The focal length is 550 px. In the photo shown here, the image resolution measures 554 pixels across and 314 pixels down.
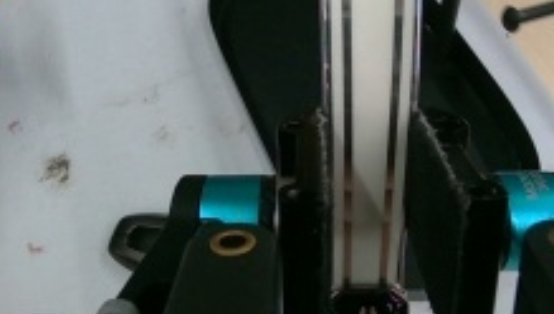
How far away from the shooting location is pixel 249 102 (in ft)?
1.186

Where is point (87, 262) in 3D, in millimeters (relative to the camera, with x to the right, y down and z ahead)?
(-116, 64, 348)

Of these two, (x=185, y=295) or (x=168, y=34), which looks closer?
(x=185, y=295)

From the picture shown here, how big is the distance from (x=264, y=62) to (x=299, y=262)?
1.087 ft

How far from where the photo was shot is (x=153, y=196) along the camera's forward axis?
36.5cm

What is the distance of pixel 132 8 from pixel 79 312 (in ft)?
0.772

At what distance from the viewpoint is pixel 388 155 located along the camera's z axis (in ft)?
0.315

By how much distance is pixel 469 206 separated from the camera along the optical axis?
7.4cm

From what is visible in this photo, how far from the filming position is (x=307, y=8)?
1.386ft

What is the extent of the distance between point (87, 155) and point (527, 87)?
30.9 centimetres

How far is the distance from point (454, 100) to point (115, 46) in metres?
0.256

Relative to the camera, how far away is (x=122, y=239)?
0.337 metres

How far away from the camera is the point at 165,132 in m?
0.386

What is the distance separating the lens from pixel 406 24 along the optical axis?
8.9 centimetres

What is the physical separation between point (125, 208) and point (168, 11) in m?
0.167

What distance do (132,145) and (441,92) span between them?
0.216 m

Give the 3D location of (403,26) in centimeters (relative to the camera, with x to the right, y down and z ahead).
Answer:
(2.1, -2.2, 8.9)

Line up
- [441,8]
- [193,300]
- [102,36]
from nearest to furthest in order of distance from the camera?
1. [193,300]
2. [441,8]
3. [102,36]

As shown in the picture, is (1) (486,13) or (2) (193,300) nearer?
(2) (193,300)

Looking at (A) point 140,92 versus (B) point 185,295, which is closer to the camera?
(B) point 185,295

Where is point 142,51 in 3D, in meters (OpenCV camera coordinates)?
(-0.101, -0.080, 0.421)

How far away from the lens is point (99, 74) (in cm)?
41.4

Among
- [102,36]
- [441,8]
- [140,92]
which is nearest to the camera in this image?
[441,8]
